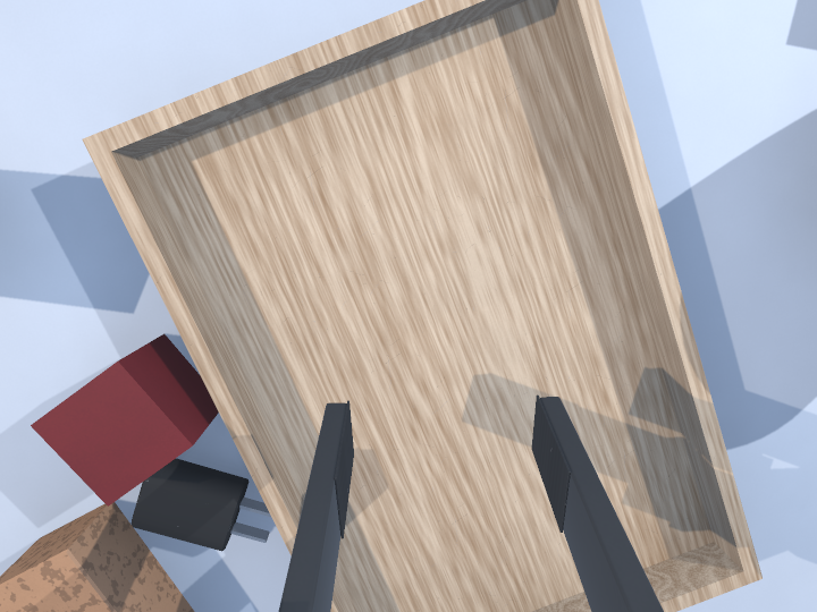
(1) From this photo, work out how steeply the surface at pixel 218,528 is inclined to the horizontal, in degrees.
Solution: 0
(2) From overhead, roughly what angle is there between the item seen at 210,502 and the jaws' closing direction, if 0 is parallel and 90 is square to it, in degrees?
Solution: 21
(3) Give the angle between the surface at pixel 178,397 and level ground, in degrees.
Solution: 90
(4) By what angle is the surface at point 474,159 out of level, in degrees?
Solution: 0
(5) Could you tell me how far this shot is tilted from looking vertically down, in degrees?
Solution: 11
